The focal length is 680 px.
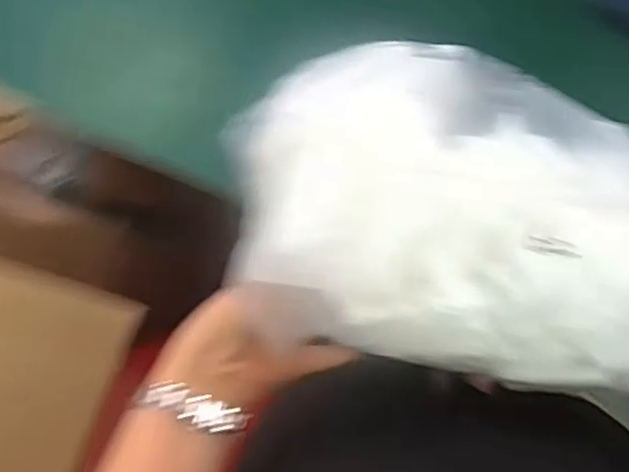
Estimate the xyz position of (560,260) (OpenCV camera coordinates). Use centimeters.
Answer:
(14.2, 1.5, 37.8)

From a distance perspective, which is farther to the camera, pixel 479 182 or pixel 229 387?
pixel 229 387

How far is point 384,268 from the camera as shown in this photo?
38.8 cm

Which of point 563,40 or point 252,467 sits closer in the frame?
point 252,467

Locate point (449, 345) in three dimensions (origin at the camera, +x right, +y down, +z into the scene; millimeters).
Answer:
(79, 64, 393)

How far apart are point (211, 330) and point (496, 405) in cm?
24.1

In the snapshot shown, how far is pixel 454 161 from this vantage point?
1.283ft

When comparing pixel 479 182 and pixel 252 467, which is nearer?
pixel 479 182

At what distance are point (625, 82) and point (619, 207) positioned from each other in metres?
0.353

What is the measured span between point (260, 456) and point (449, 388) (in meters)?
0.158

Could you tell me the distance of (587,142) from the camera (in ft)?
1.364

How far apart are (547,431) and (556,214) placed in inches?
8.77

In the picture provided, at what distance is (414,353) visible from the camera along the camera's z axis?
1.293ft

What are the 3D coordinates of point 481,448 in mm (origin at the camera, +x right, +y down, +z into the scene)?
(136, 173, 543)

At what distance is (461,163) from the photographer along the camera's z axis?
392mm

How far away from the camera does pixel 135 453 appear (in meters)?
0.420

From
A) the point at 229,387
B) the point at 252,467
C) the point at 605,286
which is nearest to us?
the point at 605,286

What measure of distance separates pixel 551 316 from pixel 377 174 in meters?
0.132

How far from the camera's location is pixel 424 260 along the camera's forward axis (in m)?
0.387

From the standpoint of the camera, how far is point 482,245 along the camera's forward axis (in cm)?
38.4

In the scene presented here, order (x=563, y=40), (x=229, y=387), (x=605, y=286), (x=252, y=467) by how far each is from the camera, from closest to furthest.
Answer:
(x=605, y=286)
(x=229, y=387)
(x=252, y=467)
(x=563, y=40)

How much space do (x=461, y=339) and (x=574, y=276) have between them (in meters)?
0.076

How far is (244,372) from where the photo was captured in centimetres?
45.6
